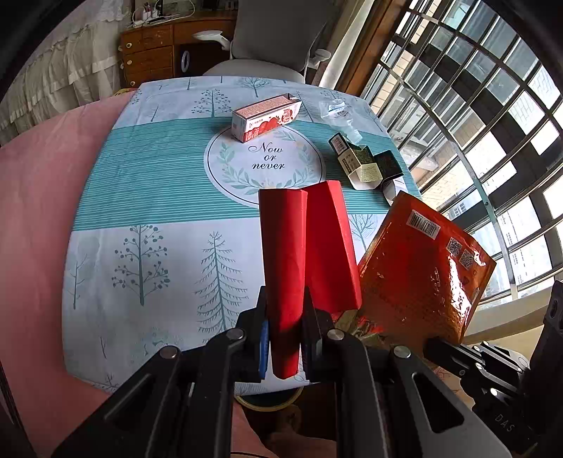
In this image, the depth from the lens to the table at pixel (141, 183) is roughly 27.0 centimetres.
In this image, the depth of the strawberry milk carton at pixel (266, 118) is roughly 32.2 centimetres.
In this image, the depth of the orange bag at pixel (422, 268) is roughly 13.5 centimetres.
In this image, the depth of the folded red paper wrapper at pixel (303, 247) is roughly 9.0 centimetres.
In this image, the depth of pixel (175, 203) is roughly 27.0 centimetres.
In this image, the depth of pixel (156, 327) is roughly 20.4 centimetres.
